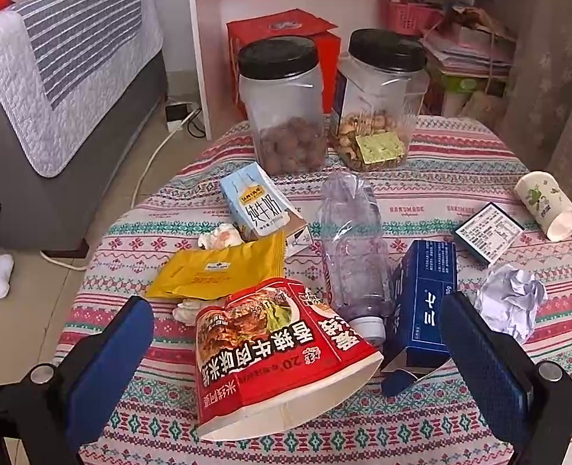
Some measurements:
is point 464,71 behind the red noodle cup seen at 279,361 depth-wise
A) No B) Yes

B) Yes

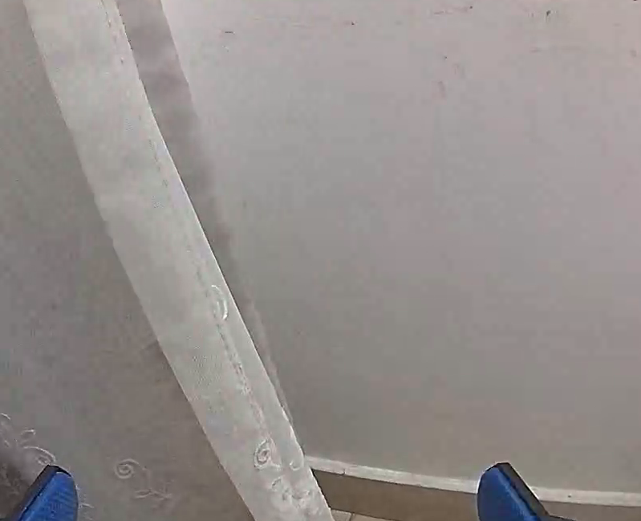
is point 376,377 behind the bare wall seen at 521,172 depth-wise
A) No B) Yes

B) Yes

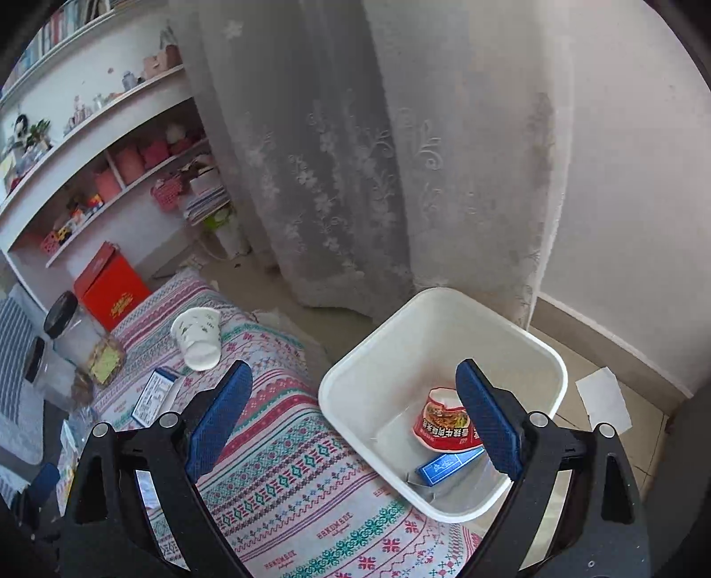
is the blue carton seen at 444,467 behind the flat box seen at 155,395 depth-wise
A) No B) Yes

B) Yes

